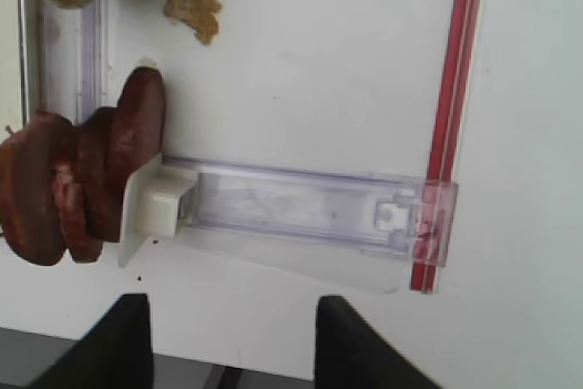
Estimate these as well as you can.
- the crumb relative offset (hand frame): Left: 18 millimetres / up: 60 millimetres / forward: 155 millimetres
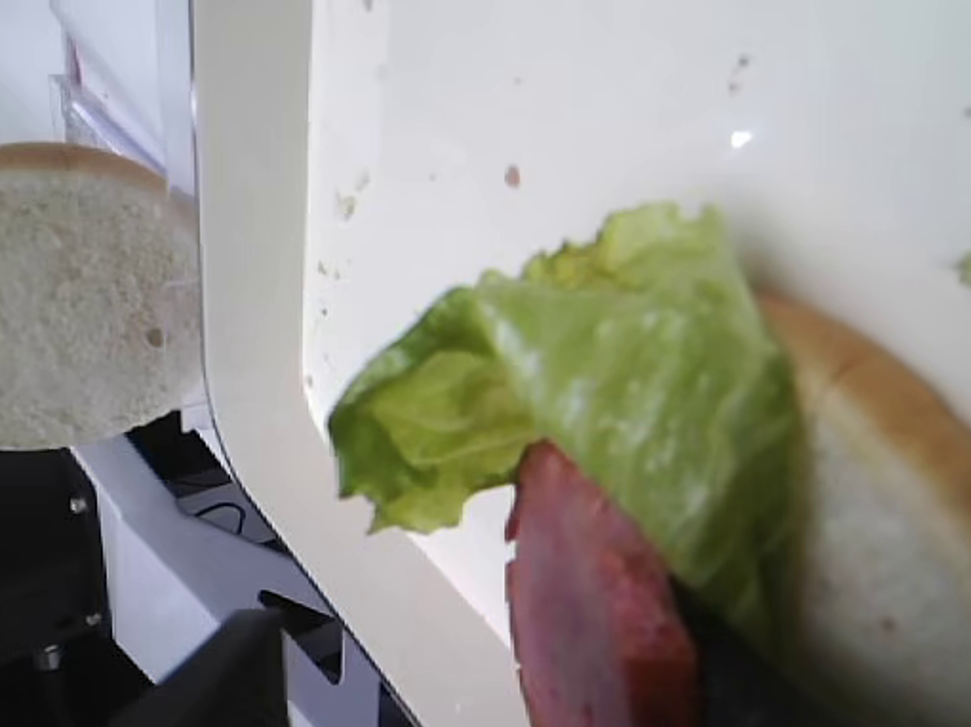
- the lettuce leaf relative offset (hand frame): Right: 14 millimetres / up: 39 millimetres / back: 1 millimetre
